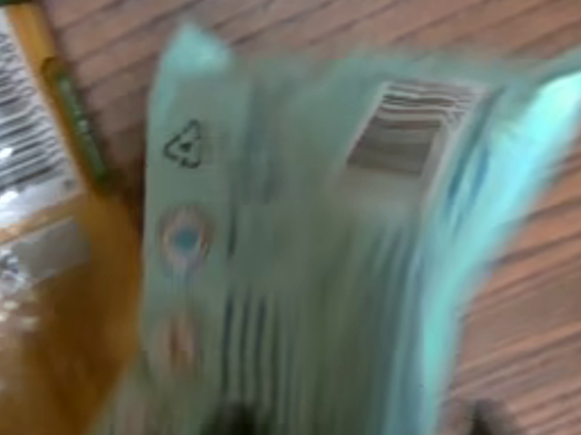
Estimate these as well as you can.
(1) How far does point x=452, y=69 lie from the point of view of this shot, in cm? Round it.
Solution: Roughly 20 cm from the viewpoint.
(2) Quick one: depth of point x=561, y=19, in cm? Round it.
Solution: The camera is 20 cm from point x=561, y=19.
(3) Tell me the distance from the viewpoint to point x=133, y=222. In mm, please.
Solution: 186 mm or so.
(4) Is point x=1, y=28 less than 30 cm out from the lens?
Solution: yes
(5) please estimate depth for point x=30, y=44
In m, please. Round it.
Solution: Depth: 0.17 m.
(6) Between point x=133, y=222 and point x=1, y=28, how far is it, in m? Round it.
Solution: Around 0.05 m.
